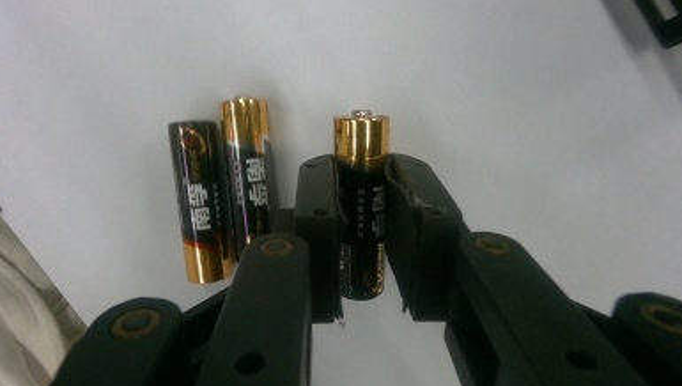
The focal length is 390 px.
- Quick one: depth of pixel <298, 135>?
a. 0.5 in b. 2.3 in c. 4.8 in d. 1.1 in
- c.
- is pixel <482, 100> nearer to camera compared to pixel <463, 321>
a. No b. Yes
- a.
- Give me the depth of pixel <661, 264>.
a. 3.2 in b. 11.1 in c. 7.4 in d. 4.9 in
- d.
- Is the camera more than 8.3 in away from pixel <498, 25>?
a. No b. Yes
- a.
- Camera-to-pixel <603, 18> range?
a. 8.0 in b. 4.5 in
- b.
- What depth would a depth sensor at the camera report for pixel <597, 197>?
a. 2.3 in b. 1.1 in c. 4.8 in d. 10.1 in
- c.
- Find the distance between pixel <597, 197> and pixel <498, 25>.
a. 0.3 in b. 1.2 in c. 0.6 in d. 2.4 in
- d.
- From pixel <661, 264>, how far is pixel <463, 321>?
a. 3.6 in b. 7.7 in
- a.
